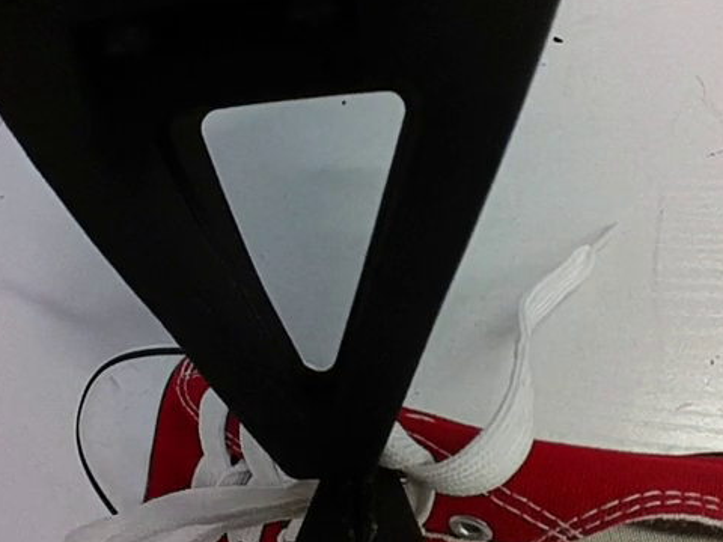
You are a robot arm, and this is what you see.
**Question:** how far is the hand from the shoe at the finger tips
Answer in a sentence.
**Answer:** The shoe is located 2.9 cm from the end effector's fingertips.

